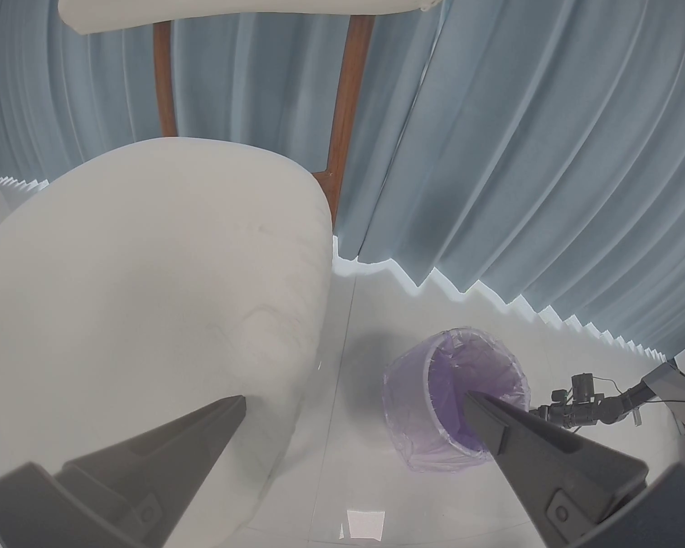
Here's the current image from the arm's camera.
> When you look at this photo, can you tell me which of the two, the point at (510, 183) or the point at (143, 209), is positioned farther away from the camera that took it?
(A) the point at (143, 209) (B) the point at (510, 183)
B
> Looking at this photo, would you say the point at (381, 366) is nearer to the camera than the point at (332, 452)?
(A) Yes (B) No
B
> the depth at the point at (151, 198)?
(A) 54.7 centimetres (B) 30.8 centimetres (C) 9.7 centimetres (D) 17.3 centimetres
D
